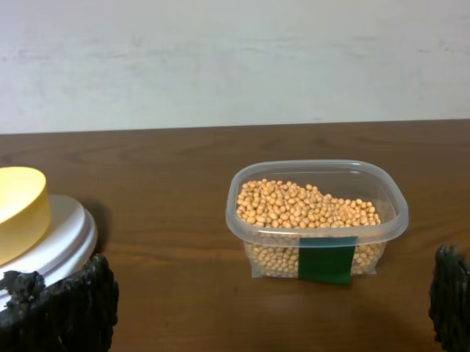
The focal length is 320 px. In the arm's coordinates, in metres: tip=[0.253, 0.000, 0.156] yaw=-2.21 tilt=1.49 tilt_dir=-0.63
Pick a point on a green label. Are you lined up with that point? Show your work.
Green label: at (327, 263)
Going straight down, the gripper lands: below the image
Offset right in the image: about 0.044 m
Offset up in the image: about 0.134 m
Image right, in the arm's axes = (cos(yaw), sin(yaw)) = (cos(-2.21), sin(-2.21)) = (-0.597, -0.803)
Image up, in the arm's axes = (-sin(yaw), cos(yaw)) = (0.803, -0.597)
Move = offset right * image right + offset up * image up = 0.044 * (-0.597, -0.803) + 0.134 * (0.803, -0.597) = (0.081, -0.115) m
Target = tip + move = (0.253, 0.000) + (0.081, -0.115) = (0.334, -0.115) m
Distance to move = sqrt(0.081^2 + (-0.115)^2) = 0.141 m
Lined up (within 0.02 m)? 0.141 >= 0.02, so no
